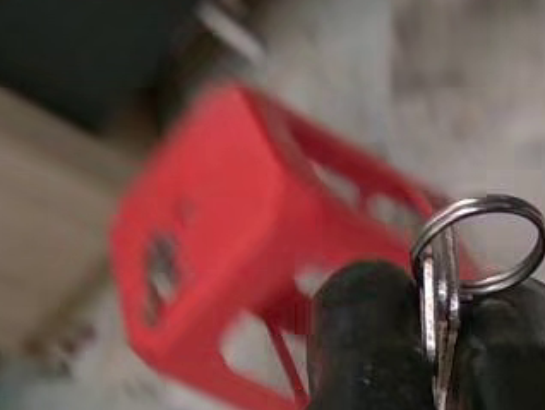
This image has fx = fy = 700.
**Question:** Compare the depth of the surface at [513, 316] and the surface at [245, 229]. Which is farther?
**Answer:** It's the surface at [245, 229].

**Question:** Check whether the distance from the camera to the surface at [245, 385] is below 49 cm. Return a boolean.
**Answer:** false

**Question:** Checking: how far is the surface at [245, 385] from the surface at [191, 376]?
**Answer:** ~7 cm

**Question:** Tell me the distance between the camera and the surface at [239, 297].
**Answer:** Looks like 72 cm.

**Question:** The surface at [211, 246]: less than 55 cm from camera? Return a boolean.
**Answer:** false

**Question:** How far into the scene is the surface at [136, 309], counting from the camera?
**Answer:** Approximately 81 cm.

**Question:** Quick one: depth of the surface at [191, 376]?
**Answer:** It's roughly 78 cm from the lens.

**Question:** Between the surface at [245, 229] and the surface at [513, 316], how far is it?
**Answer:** I get 63 cm.

